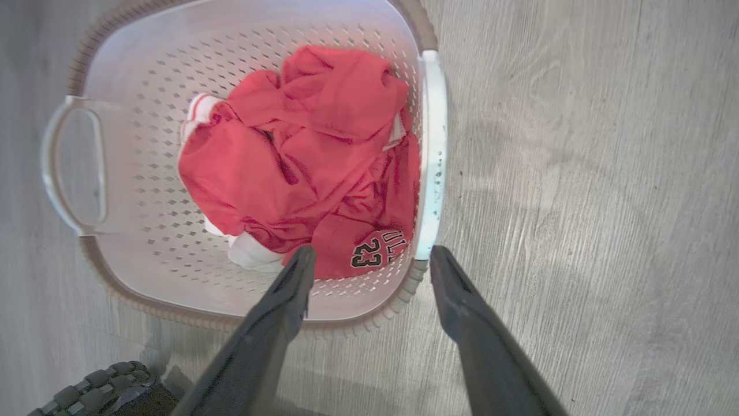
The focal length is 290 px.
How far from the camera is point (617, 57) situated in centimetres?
25.3

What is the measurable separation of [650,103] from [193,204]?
480 mm

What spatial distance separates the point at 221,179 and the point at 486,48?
296 millimetres

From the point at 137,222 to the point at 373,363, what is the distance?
11.97 inches

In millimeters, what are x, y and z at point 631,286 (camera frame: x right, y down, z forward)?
(256, 76, 265)

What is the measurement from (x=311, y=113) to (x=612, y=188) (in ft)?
0.95

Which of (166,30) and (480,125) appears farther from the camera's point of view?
(480,125)

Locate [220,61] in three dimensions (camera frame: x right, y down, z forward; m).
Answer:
(-0.139, -0.139, 0.267)

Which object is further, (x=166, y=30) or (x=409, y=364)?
(x=409, y=364)

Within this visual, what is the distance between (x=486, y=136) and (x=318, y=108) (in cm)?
17.0

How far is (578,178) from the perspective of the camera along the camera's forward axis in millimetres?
269

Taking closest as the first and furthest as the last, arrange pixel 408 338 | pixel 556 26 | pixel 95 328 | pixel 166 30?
pixel 166 30
pixel 556 26
pixel 408 338
pixel 95 328

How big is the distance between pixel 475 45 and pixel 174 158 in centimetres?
33.8

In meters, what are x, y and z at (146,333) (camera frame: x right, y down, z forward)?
(-0.337, 0.194, 0.427)

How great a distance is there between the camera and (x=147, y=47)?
23.4cm

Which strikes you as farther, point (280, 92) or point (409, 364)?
point (409, 364)

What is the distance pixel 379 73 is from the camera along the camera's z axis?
9.34 inches

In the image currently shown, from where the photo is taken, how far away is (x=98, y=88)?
0.23 meters

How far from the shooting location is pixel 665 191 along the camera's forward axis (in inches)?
9.79

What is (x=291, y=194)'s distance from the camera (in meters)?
0.28

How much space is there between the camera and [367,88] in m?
0.24

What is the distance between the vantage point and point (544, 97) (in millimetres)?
272

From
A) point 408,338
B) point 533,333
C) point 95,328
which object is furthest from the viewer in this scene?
point 95,328
